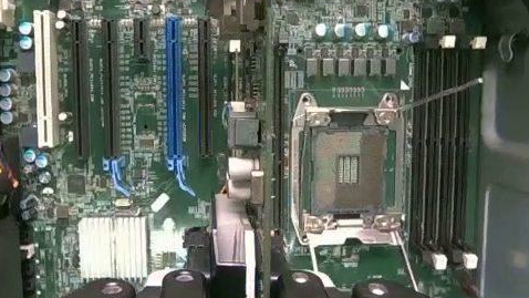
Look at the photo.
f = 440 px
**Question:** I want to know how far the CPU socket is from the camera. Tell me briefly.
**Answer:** 31.1cm.

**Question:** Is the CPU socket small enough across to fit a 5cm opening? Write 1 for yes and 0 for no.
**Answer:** 0

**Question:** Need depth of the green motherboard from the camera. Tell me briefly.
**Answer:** Close to 30.7cm.

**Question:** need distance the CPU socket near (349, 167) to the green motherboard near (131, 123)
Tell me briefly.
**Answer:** It comes to 15.8cm.

